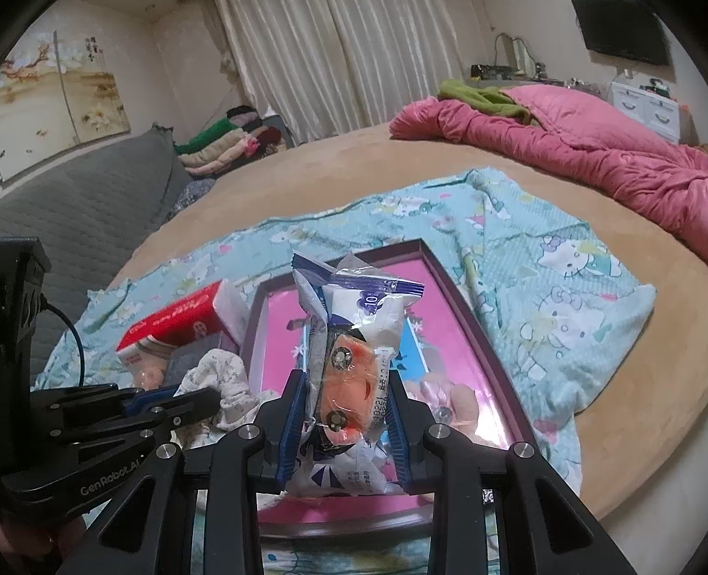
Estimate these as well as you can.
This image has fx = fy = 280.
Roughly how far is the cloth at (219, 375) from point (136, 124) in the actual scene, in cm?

229 centimetres.

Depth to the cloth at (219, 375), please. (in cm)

16 centimetres.

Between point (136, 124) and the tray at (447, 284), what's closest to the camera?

The tray at (447, 284).

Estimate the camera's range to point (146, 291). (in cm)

57 centimetres.

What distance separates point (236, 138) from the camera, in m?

1.64 metres.

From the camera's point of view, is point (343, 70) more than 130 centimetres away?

Yes.

